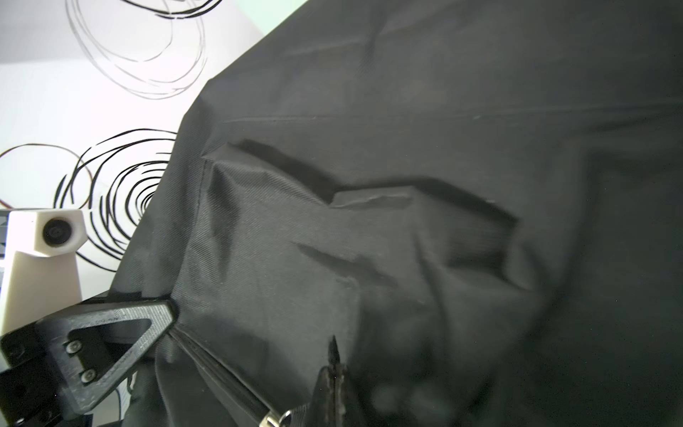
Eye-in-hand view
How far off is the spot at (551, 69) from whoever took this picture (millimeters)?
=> 76 millimetres
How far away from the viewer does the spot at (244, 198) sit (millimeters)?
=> 144 millimetres
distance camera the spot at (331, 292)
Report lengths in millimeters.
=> 106 millimetres
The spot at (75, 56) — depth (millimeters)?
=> 388 millimetres
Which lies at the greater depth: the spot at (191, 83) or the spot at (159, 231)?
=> The spot at (191, 83)
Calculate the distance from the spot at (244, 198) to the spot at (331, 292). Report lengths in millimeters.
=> 77 millimetres
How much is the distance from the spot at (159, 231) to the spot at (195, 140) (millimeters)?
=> 67 millimetres
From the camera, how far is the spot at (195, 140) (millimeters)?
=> 175 millimetres
